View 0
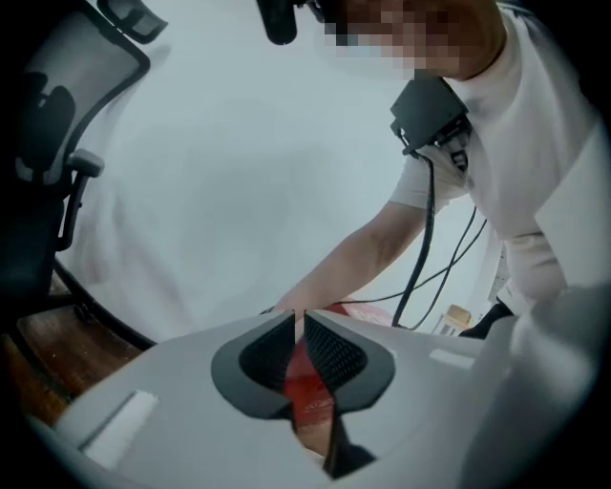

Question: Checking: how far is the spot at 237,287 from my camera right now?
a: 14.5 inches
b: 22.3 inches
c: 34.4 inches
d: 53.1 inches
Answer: a: 14.5 inches

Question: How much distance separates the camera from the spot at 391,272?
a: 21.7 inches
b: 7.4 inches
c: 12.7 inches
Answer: a: 21.7 inches

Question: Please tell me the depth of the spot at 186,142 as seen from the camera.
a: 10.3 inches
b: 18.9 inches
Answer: a: 10.3 inches

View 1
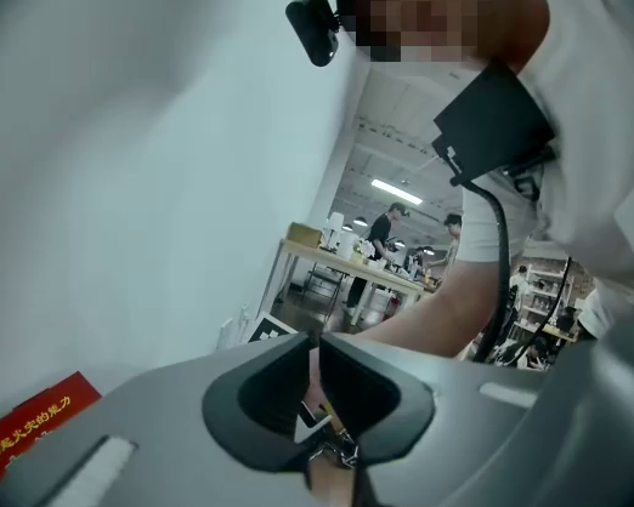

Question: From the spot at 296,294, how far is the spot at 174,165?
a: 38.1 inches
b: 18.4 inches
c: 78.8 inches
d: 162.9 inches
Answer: c: 78.8 inches

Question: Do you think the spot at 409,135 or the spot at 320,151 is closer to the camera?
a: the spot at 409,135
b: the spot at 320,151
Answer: b: the spot at 320,151

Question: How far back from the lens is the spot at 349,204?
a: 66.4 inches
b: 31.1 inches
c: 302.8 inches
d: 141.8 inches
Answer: d: 141.8 inches

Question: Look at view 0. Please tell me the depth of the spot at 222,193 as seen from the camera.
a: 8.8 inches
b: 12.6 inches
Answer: b: 12.6 inches

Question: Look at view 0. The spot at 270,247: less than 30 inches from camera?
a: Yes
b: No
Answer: a: Yes

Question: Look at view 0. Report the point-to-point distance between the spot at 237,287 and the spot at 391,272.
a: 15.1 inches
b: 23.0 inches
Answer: b: 23.0 inches

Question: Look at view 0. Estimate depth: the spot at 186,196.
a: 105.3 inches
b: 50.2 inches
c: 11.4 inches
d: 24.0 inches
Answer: c: 11.4 inches

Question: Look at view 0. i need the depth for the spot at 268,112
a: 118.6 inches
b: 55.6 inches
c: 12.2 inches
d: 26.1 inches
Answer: c: 12.2 inches

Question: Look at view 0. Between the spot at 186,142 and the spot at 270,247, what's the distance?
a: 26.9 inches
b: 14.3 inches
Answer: b: 14.3 inches

